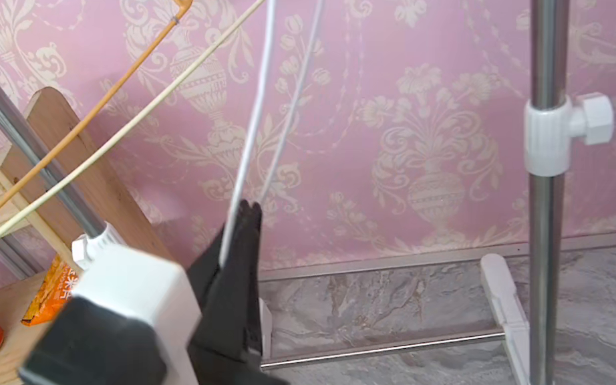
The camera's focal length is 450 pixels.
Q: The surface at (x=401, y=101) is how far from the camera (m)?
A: Around 0.626 metres
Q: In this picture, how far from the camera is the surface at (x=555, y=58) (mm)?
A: Around 303 millimetres
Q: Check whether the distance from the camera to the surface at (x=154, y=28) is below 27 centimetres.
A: No
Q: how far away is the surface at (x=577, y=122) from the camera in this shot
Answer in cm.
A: Around 32.7 centimetres
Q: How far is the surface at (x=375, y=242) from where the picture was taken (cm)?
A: Around 80.5 centimetres
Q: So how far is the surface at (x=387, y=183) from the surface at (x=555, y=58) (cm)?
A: Around 42.2 centimetres
